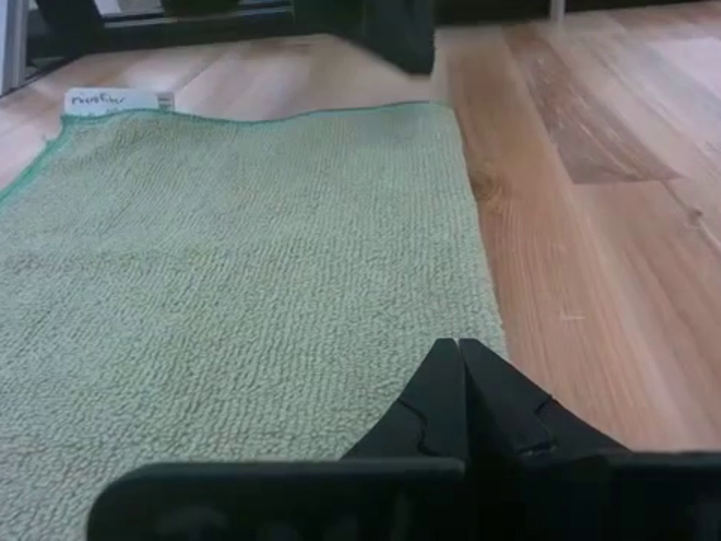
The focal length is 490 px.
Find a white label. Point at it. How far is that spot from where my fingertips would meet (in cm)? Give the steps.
Where the fingertips would meet: at (454, 355), depth ≈ 10.9 cm
White label: at (126, 102), depth ≈ 26.6 cm
Forward = object depth − fingertip depth = 26.6 − 10.9 = 15.7 cm
Right of the fingertips ≈ -16.5 cm
Down from the fingertips ≈ -11.2 cm
Straight-line distance = √(forward² + right² + down²) = √(15.7² + (-16.5)² + (-11.2)²) = 25.4 cm
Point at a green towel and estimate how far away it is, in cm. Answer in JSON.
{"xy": [197, 295], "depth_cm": 14.6}
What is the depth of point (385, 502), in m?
0.035
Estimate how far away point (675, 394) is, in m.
0.108
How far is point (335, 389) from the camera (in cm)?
11.5
